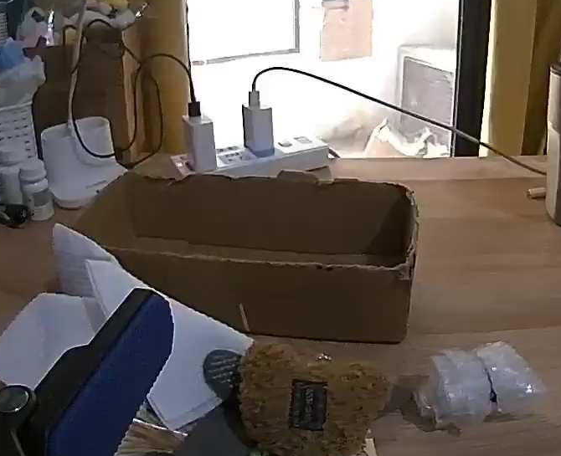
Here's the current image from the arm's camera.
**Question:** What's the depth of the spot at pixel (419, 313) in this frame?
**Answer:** 374 millimetres

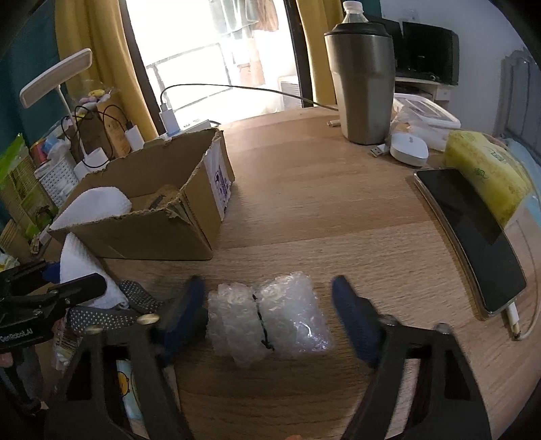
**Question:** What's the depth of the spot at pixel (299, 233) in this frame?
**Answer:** 171 millimetres

